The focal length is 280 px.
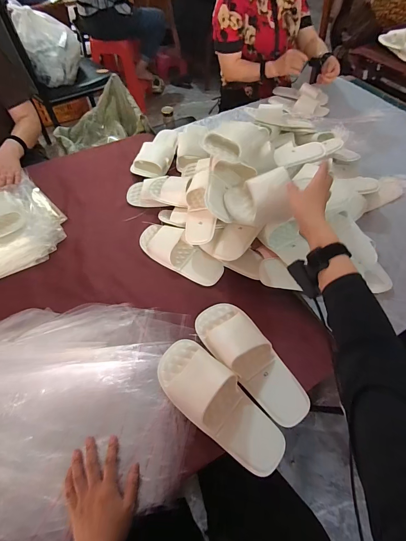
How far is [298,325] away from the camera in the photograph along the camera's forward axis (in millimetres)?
581

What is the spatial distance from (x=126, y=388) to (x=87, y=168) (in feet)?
2.316

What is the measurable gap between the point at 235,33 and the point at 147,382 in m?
1.215

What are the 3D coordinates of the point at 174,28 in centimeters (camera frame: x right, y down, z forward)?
(-21.3, -180.0, 204.9)

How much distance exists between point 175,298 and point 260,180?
1.068ft

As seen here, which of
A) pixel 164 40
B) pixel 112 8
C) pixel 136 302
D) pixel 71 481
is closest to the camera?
pixel 71 481

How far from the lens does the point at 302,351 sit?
0.567 meters

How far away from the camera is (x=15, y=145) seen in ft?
2.815

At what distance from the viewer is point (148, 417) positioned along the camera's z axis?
50.1cm

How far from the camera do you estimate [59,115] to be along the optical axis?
1.970 metres

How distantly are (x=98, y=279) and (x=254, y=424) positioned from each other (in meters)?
0.464

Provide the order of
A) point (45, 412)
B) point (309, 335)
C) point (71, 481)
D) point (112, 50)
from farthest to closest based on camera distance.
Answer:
point (112, 50), point (309, 335), point (45, 412), point (71, 481)

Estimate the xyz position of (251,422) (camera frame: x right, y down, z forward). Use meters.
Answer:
(0.087, 0.273, 0.495)

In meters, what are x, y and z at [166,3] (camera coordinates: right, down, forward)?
(-0.260, -1.900, 1.964)

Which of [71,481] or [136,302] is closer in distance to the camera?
[71,481]

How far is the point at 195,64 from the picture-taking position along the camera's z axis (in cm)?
216.2

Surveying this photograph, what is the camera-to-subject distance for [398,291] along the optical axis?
0.631 m

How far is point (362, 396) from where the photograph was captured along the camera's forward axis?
30.3 cm

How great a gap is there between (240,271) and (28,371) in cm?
47.1

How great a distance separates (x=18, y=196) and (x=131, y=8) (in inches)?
65.20

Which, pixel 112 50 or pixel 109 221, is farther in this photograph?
pixel 112 50

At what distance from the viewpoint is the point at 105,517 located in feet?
1.334

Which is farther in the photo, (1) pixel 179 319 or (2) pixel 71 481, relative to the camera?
(1) pixel 179 319
